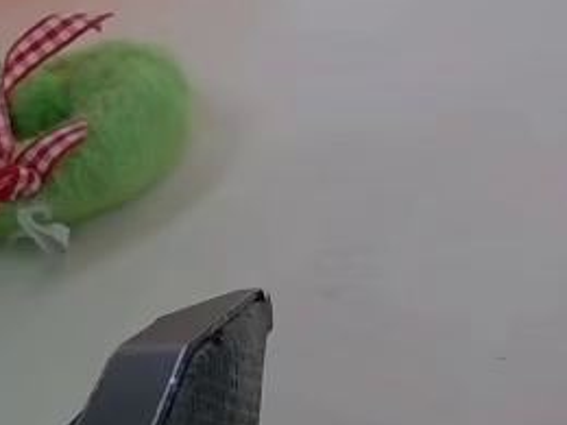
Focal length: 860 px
Q1. Do you think the surface at 254,116 or the surface at 206,232 is closer to the camera?
A1. surface at 206,232

Q2. Please tell me the depth of the green ball near 3,140 as seen from the camera. Use centimeters. A rough figure will do. Leave out the unit.
A2. 18

Q3. Does the surface at 201,175 lie beyond 8.8 centimeters of the camera?
A3. Yes

Q4. From where this photo was taken, how far away is the surface at 197,240 (centimeters)? A rough figure will do. Leave out the unit.
A4. 19

Q5. the depth at the surface at 57,46 (centimeters)? A rough figure will do. Leave out the unit.
A5. 20

Q6. how far between the surface at 254,116 and the green ball near 3,140
Use centimeters. A rough figure will do. Leave out the unit.
A6. 6

